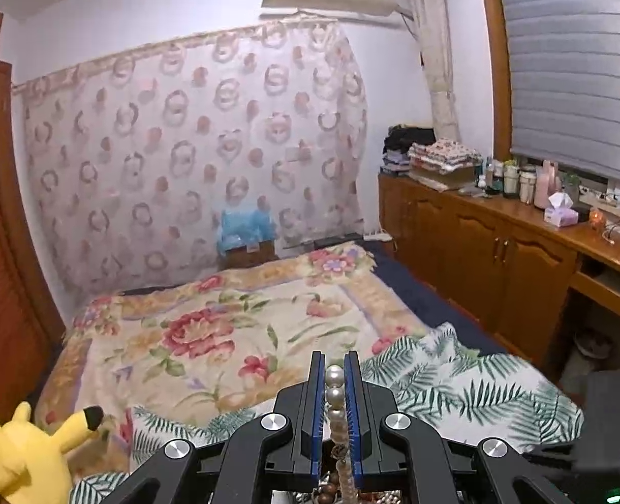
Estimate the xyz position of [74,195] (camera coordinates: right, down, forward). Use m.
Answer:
(-1.507, -0.400, 1.565)

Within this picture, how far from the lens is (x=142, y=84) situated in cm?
150.9

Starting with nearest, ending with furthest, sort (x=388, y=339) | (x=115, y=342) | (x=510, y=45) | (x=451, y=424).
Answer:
(x=451, y=424)
(x=388, y=339)
(x=115, y=342)
(x=510, y=45)

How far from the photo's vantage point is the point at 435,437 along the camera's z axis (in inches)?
2.59

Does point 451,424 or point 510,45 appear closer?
point 451,424

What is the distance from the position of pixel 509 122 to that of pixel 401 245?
1.13 metres

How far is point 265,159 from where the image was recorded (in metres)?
1.94

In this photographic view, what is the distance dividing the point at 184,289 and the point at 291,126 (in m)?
1.22

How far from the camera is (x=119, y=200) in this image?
66.56 inches

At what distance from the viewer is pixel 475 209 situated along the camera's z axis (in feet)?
4.51

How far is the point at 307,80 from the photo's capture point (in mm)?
1816

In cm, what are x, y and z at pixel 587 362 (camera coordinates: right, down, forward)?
(128.9, 48.0, 95.5)

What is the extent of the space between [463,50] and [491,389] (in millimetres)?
2076

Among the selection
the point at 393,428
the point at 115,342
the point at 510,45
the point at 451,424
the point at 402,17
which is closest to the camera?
the point at 393,428

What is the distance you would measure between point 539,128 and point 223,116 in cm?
184.4

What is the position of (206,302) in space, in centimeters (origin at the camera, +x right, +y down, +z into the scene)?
(-41.7, 19.4, 119.6)

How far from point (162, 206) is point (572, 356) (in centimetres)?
244.9

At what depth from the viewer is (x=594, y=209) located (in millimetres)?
976

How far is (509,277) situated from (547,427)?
3.771 ft

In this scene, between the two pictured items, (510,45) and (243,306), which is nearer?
(243,306)

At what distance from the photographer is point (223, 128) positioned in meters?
1.79

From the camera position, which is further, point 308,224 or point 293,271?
point 308,224

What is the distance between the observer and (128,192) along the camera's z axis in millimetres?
1699
